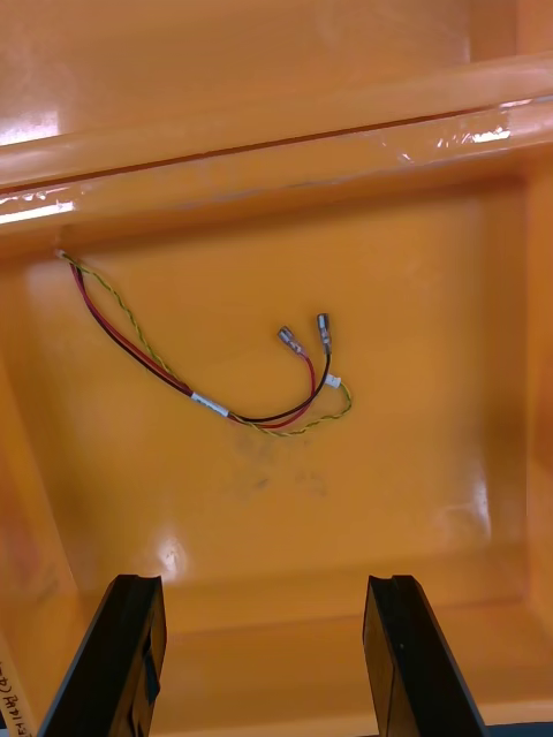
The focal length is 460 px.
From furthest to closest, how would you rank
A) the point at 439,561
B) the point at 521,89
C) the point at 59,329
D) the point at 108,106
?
the point at 439,561 → the point at 59,329 → the point at 108,106 → the point at 521,89

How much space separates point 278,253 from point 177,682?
26.9cm

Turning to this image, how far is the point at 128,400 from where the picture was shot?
0.267m

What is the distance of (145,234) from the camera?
241 mm

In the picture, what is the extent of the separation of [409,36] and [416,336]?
146 mm

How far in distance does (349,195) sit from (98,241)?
0.133m

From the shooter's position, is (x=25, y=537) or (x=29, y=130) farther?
(x=25, y=537)

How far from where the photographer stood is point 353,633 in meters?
0.296

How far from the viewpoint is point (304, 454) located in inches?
10.76

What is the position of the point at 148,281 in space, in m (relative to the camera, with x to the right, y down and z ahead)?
(-0.065, -0.047, 0.248)

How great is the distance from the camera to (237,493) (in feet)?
0.925

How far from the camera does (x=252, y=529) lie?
289mm

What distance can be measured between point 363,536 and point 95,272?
226mm

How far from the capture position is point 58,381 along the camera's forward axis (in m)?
0.266

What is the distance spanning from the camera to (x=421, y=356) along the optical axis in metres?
0.256

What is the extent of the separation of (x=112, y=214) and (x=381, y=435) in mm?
187

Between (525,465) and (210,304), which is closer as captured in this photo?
(210,304)

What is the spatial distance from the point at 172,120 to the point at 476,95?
0.367 feet

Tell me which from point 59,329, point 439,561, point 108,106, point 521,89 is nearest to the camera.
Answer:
point 521,89

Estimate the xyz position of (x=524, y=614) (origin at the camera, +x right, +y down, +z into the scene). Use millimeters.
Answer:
(166, 158, 289)

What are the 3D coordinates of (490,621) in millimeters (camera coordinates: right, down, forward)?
(145, 164, 292)

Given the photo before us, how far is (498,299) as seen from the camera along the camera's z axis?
9.70 inches
